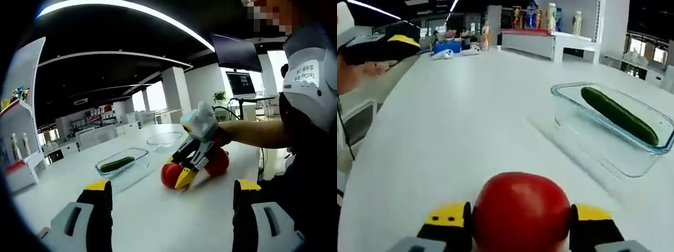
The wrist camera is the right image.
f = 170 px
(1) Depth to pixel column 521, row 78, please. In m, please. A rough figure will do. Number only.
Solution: 0.5
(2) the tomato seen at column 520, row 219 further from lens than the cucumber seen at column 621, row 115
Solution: no
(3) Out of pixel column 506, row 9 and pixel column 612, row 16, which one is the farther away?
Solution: pixel column 506, row 9
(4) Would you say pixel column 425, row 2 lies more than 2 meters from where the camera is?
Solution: yes
